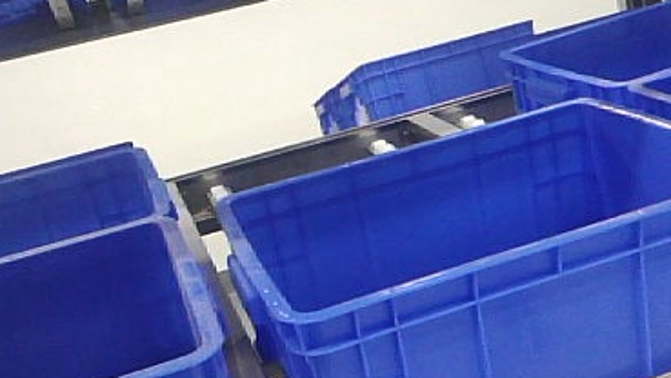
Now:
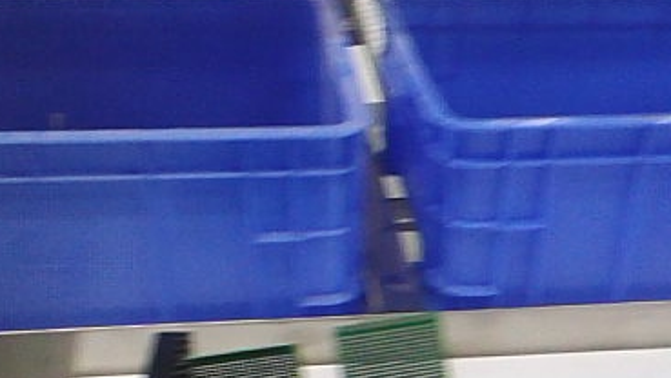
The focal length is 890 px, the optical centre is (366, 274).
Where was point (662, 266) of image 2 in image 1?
out of view
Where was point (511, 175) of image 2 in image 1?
[367, 349]
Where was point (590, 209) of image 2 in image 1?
[447, 357]
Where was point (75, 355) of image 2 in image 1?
out of view
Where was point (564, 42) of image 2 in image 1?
[394, 197]
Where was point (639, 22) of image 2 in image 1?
[453, 162]
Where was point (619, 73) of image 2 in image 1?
[451, 209]
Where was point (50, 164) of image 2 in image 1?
out of view
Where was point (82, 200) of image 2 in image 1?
out of view
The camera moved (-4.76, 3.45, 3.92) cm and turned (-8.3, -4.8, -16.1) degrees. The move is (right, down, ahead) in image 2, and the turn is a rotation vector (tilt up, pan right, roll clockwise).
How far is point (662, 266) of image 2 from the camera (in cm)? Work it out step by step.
Match in image 1: out of view, so can't triangulate
Estimated depth ≈ 66.0 cm
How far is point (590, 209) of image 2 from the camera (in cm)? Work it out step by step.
Match in image 1: (447, 357)
Lens distortion: small
With the camera's turn undone = (447, 357) rotated by (8.3, 4.8, 16.1) degrees = (513, 259)
Shift in x = 513 − 590 = -77 px
Pixels from centre = 513 − 366 = 147 px
Depth = (focal length × move right − pixels from centre × move ahead) ÷ shift = (890 × (-4.76) − 147 × 3.92) ÷ (-77) = (-4236.4 − 576.24) ÷ (-77) = -4812.64 ÷ (-77) = 62.5 cm
